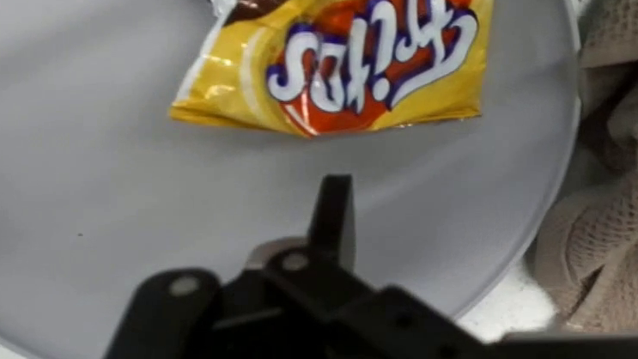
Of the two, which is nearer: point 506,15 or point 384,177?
point 506,15

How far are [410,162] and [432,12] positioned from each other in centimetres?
7.3

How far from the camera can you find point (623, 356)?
0.09 metres

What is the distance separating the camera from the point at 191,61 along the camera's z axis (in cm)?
23.5

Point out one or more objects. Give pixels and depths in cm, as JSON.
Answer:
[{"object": "plate", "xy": [46, 82], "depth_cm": 23.6}]

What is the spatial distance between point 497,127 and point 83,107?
0.527 ft

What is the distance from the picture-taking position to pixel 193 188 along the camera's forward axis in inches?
10.40

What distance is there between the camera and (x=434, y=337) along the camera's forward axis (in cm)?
8.6

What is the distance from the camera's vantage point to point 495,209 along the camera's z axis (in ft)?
0.91

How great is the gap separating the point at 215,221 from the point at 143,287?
0.533 feet

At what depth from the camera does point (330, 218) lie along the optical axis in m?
0.14

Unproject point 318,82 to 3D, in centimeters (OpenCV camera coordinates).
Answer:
(0.0, -3.1, 19.9)

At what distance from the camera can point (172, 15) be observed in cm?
22.6

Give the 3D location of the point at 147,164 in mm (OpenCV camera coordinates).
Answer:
(-66, -6, 257)

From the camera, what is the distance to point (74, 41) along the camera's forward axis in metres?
0.23

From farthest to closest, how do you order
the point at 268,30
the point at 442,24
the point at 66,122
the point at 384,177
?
1. the point at 384,177
2. the point at 66,122
3. the point at 442,24
4. the point at 268,30

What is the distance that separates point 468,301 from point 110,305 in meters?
0.16

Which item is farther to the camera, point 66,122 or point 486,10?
point 66,122
